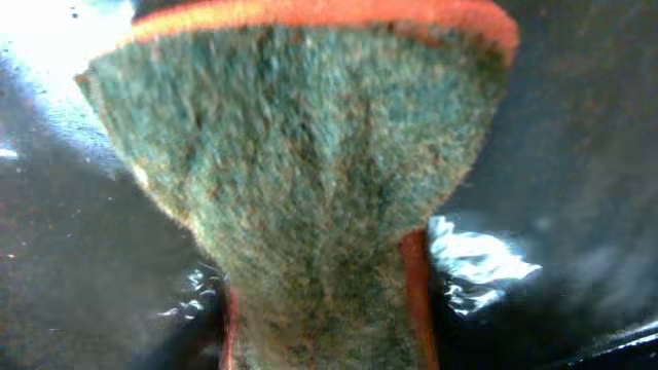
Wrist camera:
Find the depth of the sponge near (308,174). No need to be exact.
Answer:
0.07 metres
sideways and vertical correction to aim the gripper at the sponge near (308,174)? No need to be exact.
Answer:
left: 0.00 metres, up: 0.04 metres
